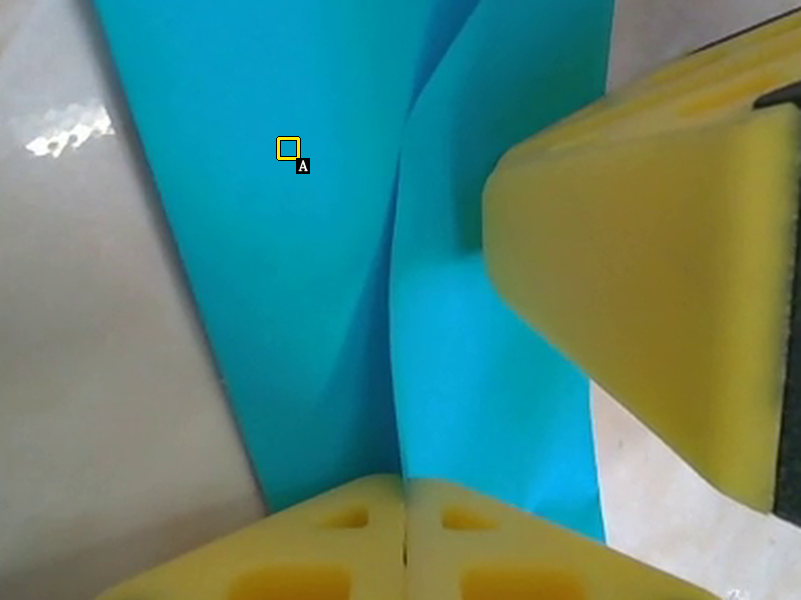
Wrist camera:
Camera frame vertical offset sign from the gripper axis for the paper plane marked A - up
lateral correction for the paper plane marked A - 1 centimetre to the left
